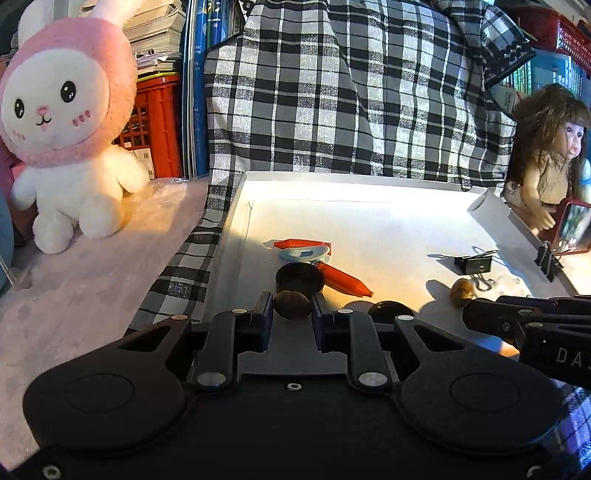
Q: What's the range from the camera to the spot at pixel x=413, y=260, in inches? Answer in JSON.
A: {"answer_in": 8.8}
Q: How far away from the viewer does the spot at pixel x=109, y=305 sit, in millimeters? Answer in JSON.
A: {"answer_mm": 169}
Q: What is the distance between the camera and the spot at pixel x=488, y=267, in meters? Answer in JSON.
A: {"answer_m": 0.204}
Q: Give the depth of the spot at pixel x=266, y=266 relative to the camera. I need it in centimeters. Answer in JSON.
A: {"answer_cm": 20.9}
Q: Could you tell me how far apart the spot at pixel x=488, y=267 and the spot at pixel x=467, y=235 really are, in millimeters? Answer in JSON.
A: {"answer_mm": 62}
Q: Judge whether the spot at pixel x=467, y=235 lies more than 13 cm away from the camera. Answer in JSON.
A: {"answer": true}
